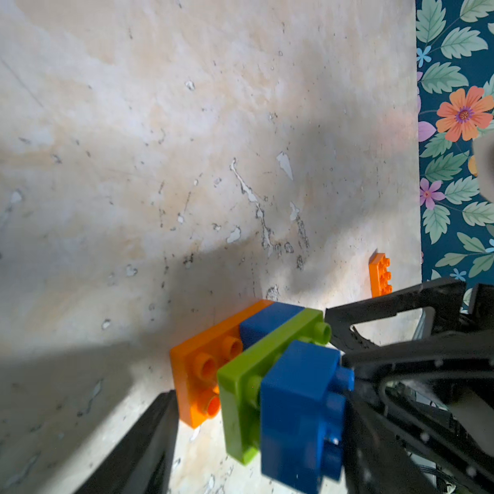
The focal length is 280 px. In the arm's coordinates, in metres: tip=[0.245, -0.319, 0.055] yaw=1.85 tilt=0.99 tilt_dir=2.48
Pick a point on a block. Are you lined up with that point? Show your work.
Block: pixel (240, 378)
Spot straight below the gripper: (261, 405)
Gap right in the image ≈ -0.011 m
Gap up in the image ≈ 0.012 m
Image right, in the arm's axes = (cos(yaw), sin(yaw)) = (cos(1.85), sin(1.85)) = (-0.276, 0.961)
Image up, in the arm's axes = (-sin(yaw), cos(yaw)) = (-0.961, -0.276)
Move = gap right * image right + gap up * image up = -0.011 * (-0.276, 0.961) + 0.012 * (-0.961, -0.276) = (-0.008, -0.014) m
Goal = tip + move = (0.245, -0.319) + (-0.008, -0.014) = (0.237, -0.333) m
Distance to move = sqrt((-0.008)^2 + (-0.014)^2) = 0.016 m
Lined up (within 0.02 m)? 0.016 < 0.02, so yes
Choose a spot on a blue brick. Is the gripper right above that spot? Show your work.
Blue brick: pixel (303, 385)
Spot straight below the gripper: (261, 405)
Gap right in the image ≈ -0.003 m
Gap up in the image ≈ 0.011 m
Image right, in the arm's axes = (cos(yaw), sin(yaw)) = (cos(1.85), sin(1.85)) = (-0.276, 0.961)
Image up, in the arm's axes = (-sin(yaw), cos(yaw)) = (-0.961, -0.276)
Move = gap right * image right + gap up * image up = -0.003 * (-0.276, 0.961) + 0.011 * (-0.961, -0.276) = (-0.010, -0.006) m
Goal = tip + move = (0.245, -0.319) + (-0.010, -0.006) = (0.235, -0.325) m
Distance to move = sqrt((-0.010)^2 + (-0.006)^2) = 0.012 m
Lined up (within 0.02 m)? 0.012 < 0.02, so yes
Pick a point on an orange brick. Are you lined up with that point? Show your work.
Orange brick: pixel (377, 268)
Spot straight below the gripper: (261, 405)
Gap right in the image ≈ 0.246 m
Gap up in the image ≈ 0.039 m
Image right, in the arm's axes = (cos(yaw), sin(yaw)) = (cos(1.85), sin(1.85)) = (-0.276, 0.961)
Image up, in the arm's axes = (-sin(yaw), cos(yaw)) = (-0.961, -0.276)
Move = gap right * image right + gap up * image up = 0.246 * (-0.276, 0.961) + 0.039 * (-0.961, -0.276) = (-0.105, 0.226) m
Goal = tip + move = (0.245, -0.319) + (-0.105, 0.226) = (0.140, -0.093) m
Distance to move = sqrt((-0.105)^2 + 0.226^2) = 0.249 m
Lined up (within 0.02 m)? 0.249 >= 0.02, so no
